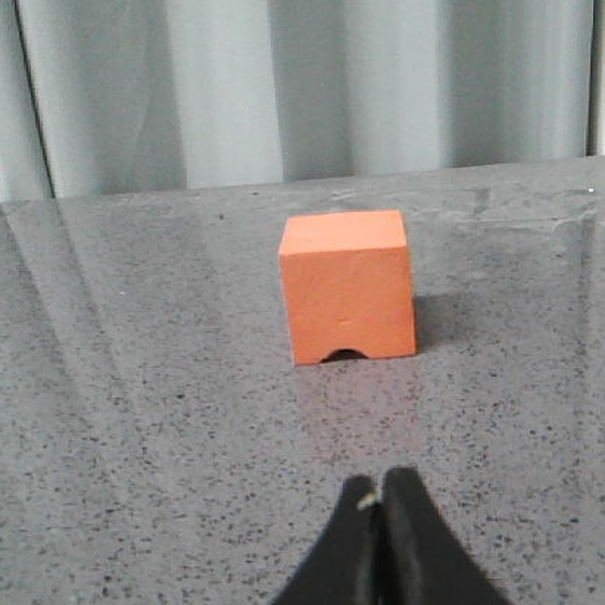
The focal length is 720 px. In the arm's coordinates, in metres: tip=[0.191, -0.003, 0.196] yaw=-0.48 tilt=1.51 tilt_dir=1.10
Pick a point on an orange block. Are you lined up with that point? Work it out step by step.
Orange block: at (346, 286)
Going straight down, the gripper lands: below the picture
Error right in the picture ≈ -0.025 m
Error up in the picture ≈ 0.234 m
Picture right, in the arm's axes = (cos(yaw), sin(yaw)) = (cos(-0.48), sin(-0.48)) = (0.887, -0.462)
Picture up, in the arm's axes = (-sin(yaw), cos(yaw)) = (0.462, 0.887)
Move = error right × picture right + error up × picture up = -0.025 × (0.887, -0.462) + 0.234 × (0.462, 0.887) = (0.086, 0.219) m
Target = tip + move = (0.191, -0.003) + (0.086, 0.219) = (0.277, 0.216) m
Length of the move = √(0.086² + 0.219²) = 0.235 m
Lined up (within 0.02 m)? 0.235 ≥ 0.02, so no
